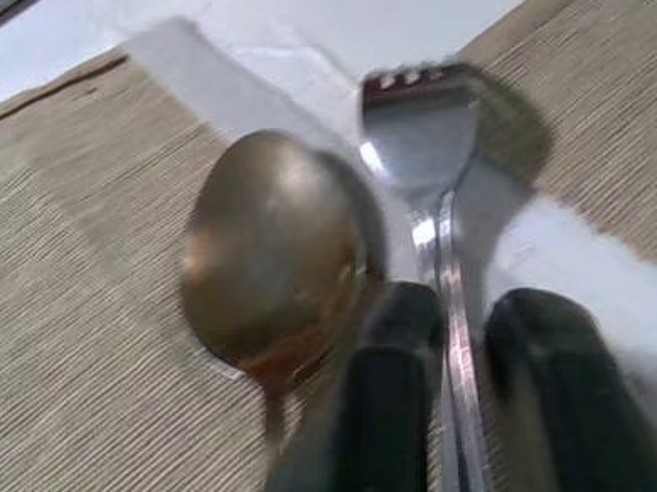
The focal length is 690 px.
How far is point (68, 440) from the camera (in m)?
0.142
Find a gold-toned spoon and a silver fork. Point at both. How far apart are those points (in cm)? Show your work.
Gold-toned spoon: at (270, 251), depth ≈ 15.4 cm
Silver fork: at (427, 181), depth ≈ 14.7 cm
Difference across the image ≈ 3.8 cm
Depth difference = 15.4 - 14.7 = 0.7 cm
Distance = √(difference across the image² + depth difference²) = √(3.8² + 0.7²) = 3.9 cm
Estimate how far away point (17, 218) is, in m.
0.186
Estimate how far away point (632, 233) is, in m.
0.144
